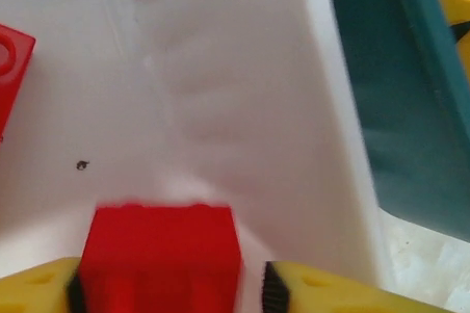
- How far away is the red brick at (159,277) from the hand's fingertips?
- Estimated at 17 mm.
